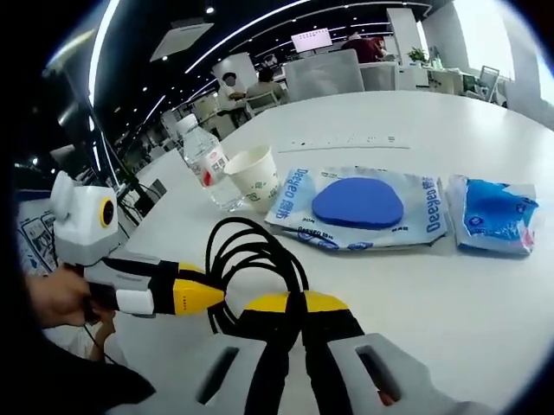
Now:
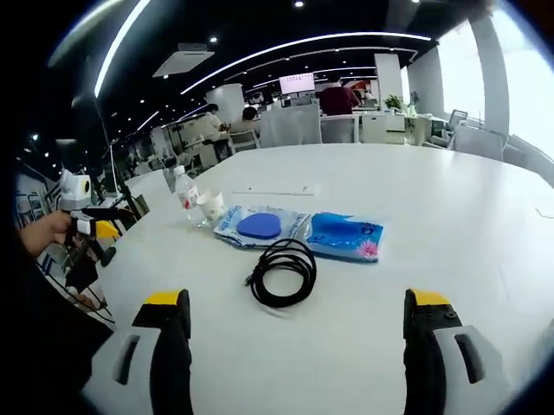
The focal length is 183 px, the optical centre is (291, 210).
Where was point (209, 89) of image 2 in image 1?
[215, 63]
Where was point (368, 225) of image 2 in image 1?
[526, 200]
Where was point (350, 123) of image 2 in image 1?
[389, 70]
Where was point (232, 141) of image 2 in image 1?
[250, 106]
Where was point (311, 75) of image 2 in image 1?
[325, 30]
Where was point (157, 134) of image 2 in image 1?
[169, 118]
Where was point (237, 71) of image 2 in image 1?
[242, 39]
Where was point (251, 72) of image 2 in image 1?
[257, 38]
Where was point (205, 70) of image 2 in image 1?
[207, 44]
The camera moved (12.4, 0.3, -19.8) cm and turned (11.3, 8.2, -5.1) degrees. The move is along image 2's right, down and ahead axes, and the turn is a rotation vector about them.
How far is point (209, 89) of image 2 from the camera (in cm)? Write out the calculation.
In image 1: (215, 63)
Lens distortion: too large to triangulate
Depth ≈ 434.3 cm
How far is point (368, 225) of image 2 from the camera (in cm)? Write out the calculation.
In image 1: (526, 200)
Lens distortion: too large to triangulate
Depth ≈ 30.6 cm
